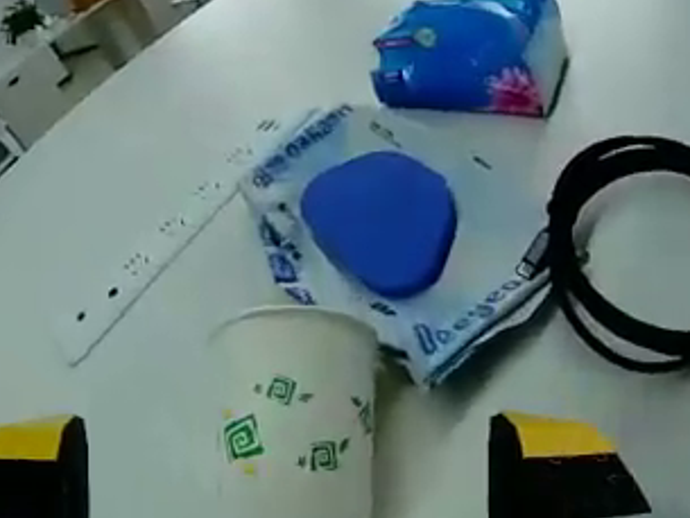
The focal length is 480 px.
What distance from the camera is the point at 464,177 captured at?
0.887ft

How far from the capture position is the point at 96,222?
1.455ft

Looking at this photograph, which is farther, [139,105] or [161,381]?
[139,105]

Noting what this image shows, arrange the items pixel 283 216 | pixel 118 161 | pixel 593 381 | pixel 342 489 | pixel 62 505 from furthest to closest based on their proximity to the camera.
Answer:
pixel 118 161 → pixel 283 216 → pixel 593 381 → pixel 342 489 → pixel 62 505

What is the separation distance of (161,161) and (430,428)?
40.2 centimetres

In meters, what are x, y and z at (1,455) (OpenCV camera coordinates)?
(-0.069, 0.044, 0.074)

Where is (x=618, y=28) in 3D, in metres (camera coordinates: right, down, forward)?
(0.249, -0.192, 0.337)

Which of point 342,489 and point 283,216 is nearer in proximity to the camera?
point 342,489

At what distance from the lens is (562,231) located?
0.689 ft

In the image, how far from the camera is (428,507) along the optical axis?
181mm

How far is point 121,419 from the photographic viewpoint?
26.6cm

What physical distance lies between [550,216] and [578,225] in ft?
0.120

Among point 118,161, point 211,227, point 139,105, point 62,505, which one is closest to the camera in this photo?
point 62,505

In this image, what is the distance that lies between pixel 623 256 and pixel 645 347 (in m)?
0.063

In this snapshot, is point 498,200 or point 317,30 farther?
point 317,30

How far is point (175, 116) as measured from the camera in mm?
555

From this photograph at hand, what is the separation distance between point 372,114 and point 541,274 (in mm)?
181

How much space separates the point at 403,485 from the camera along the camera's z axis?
0.192m

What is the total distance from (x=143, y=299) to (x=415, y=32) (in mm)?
285

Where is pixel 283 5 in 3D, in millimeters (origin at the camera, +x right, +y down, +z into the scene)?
(-98, -421, 717)

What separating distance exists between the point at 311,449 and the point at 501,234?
14.5 centimetres

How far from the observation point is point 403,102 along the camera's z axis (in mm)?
361

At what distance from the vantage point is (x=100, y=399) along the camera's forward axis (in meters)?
0.282
